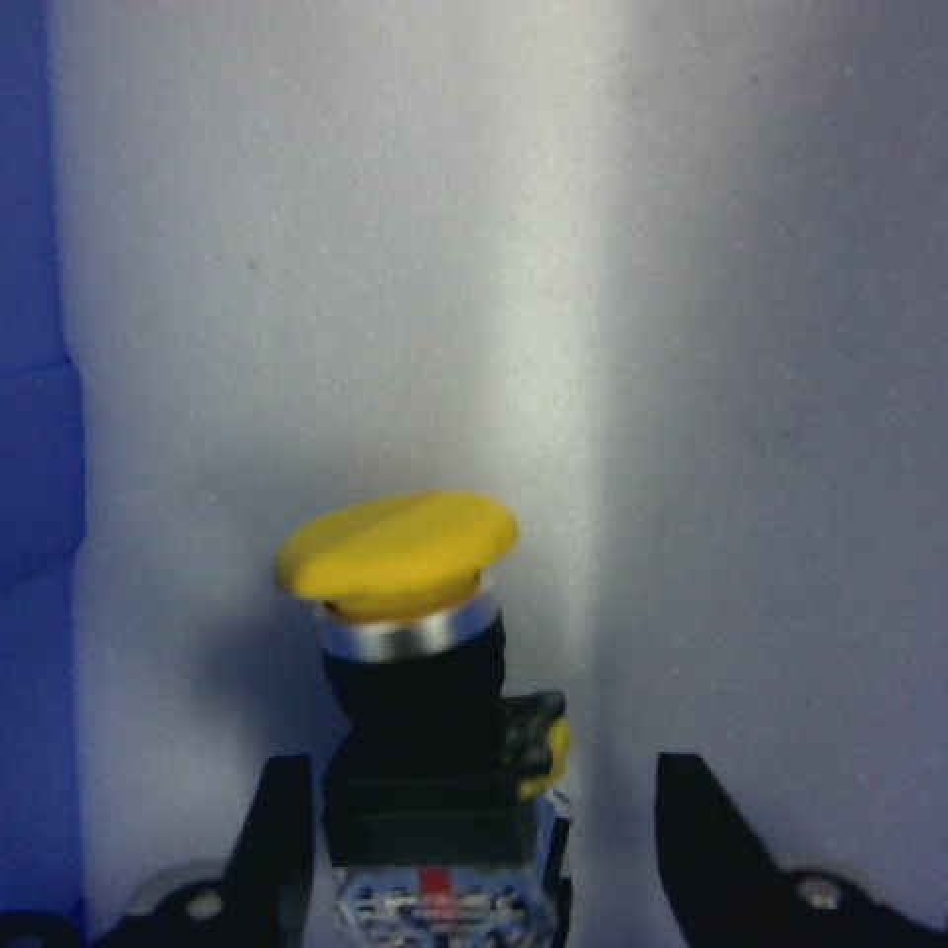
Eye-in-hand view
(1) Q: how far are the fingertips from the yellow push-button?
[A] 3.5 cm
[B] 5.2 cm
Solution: B
